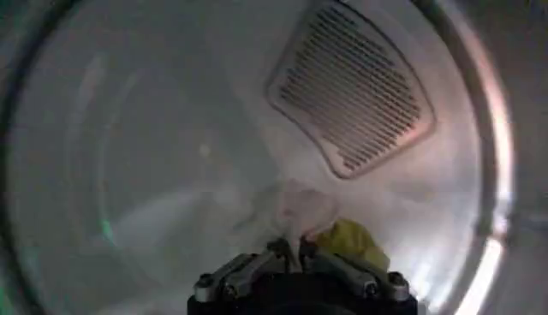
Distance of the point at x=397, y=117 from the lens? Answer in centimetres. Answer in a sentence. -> The estimated depth of the point at x=397, y=117 from the camera is 25 cm.
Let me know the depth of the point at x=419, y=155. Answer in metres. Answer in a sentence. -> Looking through the camera, the point at x=419, y=155 is about 0.25 m away.
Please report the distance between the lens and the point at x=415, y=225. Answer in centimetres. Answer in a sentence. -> Along the camera's viewing axis, the point at x=415, y=225 is 26 cm out.
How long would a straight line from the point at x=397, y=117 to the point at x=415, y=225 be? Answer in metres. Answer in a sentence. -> The straight-line distance between the point at x=397, y=117 and the point at x=415, y=225 is 0.10 m.
